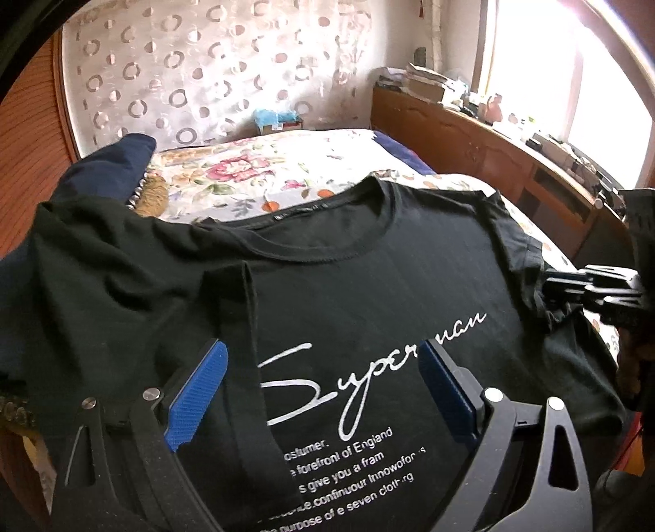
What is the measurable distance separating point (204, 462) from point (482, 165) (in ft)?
5.298

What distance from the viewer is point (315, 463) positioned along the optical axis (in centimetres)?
10.8

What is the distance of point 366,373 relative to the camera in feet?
0.480

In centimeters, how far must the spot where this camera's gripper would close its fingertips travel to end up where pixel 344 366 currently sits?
3.2

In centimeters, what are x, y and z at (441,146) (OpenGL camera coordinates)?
(78.3, 83.9, -135.9)

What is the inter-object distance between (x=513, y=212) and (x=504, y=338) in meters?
0.259

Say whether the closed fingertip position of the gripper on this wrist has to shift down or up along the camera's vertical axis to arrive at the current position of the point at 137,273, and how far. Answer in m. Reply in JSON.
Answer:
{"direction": "up", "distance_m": 0.035}

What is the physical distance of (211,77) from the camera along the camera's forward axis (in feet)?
3.966

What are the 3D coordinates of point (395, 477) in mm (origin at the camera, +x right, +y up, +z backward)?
(41, -112, -102)

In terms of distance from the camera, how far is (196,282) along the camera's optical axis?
0.552ft

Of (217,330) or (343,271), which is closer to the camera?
(217,330)

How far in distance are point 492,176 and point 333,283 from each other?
143.4cm

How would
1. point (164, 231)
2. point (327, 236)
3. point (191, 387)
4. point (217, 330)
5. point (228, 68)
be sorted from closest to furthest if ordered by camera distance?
point (191, 387) < point (217, 330) < point (164, 231) < point (327, 236) < point (228, 68)

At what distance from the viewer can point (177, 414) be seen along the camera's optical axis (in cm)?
6.3

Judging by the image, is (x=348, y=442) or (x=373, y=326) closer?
(x=348, y=442)

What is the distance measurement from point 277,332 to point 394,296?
9.1cm

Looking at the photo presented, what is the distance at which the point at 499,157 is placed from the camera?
3.323ft

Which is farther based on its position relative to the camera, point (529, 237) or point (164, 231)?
point (529, 237)

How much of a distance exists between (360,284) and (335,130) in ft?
4.369

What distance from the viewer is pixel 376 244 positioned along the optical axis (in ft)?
0.743

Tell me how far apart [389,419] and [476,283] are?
0.485 ft

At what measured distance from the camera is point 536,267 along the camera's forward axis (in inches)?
7.89

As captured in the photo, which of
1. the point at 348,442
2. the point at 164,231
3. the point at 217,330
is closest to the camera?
the point at 348,442

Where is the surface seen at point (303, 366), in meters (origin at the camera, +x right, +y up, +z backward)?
(-0.011, -0.056, -0.148)

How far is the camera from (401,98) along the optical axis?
4.858 feet

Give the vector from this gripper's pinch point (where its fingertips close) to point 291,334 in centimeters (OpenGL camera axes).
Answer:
(-2.0, -0.4, -3.2)

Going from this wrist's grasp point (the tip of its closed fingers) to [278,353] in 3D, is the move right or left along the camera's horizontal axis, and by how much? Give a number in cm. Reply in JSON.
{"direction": "left", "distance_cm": 2.7}
